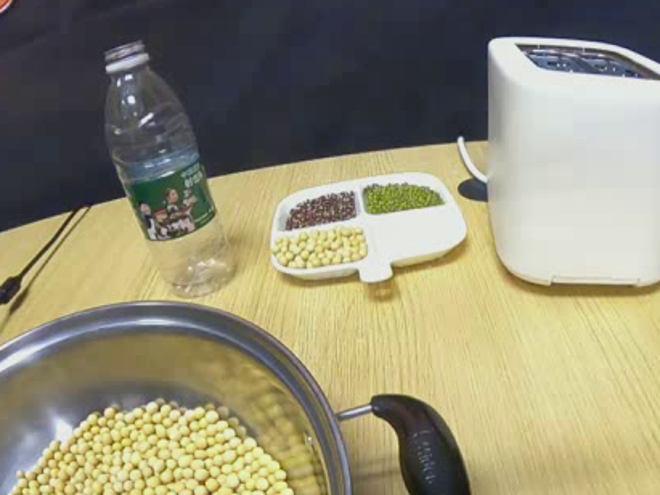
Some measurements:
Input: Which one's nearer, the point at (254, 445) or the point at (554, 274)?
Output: the point at (254, 445)
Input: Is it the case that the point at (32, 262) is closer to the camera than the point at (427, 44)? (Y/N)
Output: Y
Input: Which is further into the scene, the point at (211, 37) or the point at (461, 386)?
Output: the point at (211, 37)
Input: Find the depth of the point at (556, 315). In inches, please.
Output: ~12.0 inches
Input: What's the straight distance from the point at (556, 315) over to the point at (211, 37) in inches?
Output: ~22.4 inches
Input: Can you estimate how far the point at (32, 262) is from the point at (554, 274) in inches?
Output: ~21.7 inches
